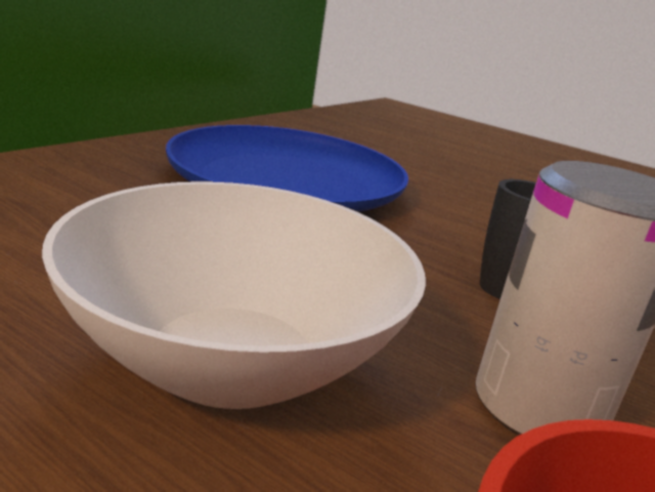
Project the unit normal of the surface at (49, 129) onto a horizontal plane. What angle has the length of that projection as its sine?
About 90°.
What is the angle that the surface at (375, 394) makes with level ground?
About 0°.
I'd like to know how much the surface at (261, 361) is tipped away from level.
About 76°.
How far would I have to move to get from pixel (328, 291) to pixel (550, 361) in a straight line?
About 12.5 cm.
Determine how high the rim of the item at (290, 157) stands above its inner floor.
About 2.2 cm.
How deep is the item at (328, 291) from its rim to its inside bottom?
About 6.0 cm.
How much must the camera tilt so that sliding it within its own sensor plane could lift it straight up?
About 24°.
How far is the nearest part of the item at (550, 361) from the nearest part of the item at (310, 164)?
About 18.8 cm.
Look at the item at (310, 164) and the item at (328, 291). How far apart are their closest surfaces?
About 9.6 cm.
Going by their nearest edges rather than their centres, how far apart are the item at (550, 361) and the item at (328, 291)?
About 3.9 cm.
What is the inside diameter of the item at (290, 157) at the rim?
About 21.7 cm.
